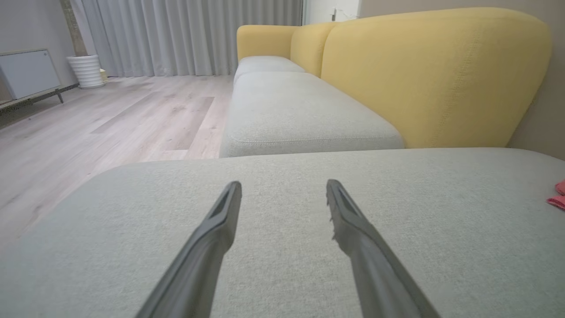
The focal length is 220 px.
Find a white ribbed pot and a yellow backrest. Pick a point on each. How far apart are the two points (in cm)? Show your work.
White ribbed pot: at (85, 64), depth ≈ 246.4 cm
Yellow backrest: at (444, 67), depth ≈ 55.6 cm
Difference in the image plane ≈ 295.6 cm
Depth difference = 246.4 - 55.6 = 190.8 cm
Straight-line distance = √(difference in the image plane² + depth difference²) = √(295.6² + 190.8²) = 351.8 cm
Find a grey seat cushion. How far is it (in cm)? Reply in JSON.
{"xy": [293, 116], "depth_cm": 67.4}
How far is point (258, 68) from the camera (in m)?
1.643
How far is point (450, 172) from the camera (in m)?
0.376
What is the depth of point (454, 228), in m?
0.260
